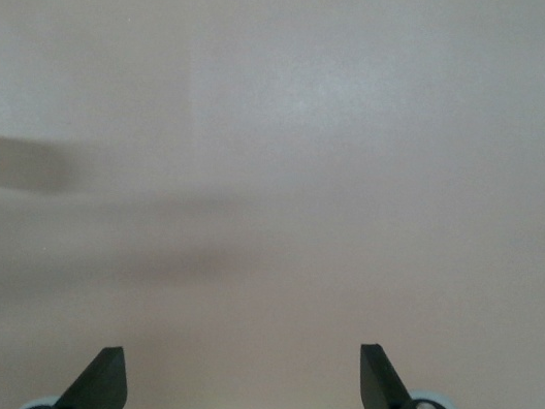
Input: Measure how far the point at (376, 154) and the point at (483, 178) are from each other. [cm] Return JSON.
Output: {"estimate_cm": 18.0}
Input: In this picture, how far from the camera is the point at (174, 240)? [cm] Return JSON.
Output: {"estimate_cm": 63.8}
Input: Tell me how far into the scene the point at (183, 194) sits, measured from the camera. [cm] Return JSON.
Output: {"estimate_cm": 62.6}
